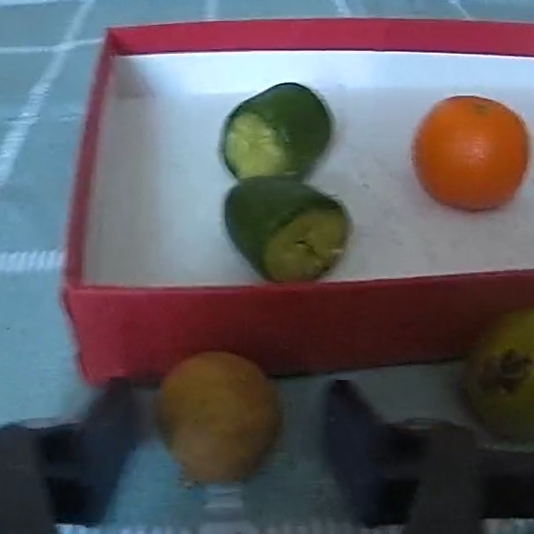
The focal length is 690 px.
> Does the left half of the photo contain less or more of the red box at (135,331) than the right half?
More.
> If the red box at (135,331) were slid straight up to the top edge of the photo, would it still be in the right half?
No.
